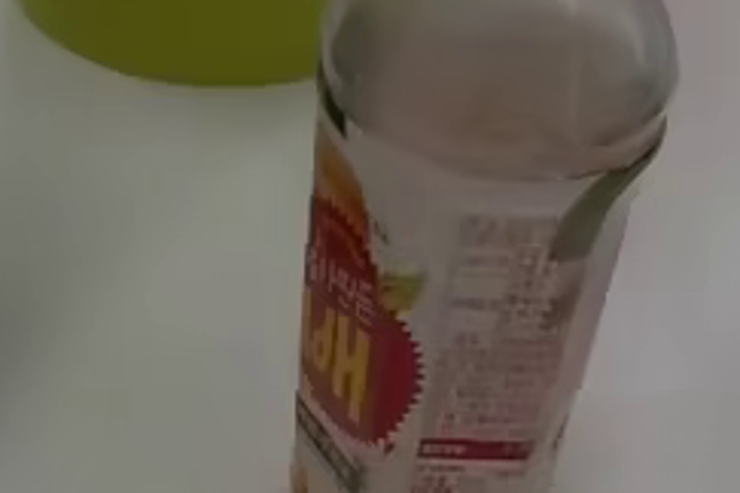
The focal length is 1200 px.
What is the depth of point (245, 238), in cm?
39.7
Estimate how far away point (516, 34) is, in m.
0.197
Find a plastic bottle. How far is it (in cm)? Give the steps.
Position in the image: (482, 208)
Opposite edges: (318, 96), (635, 192)
Size in pixels = √((635 - 318)² + (192 - 96)²) = 331 px
Actual size ≈ 6.1 cm
Distance = focal length × actual size / size in pixels = 1200 × 6.1 / 331 = 22.1 cm
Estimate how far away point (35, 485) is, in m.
0.316
